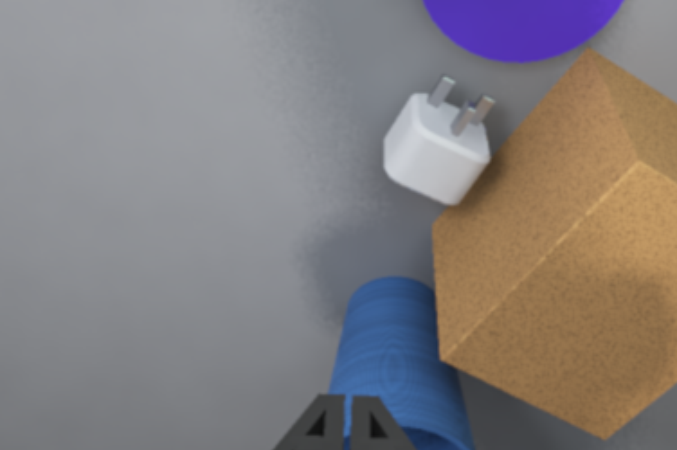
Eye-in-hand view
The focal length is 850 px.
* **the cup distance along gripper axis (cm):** 19.5
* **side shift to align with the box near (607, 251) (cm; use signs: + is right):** +9.9
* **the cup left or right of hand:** right
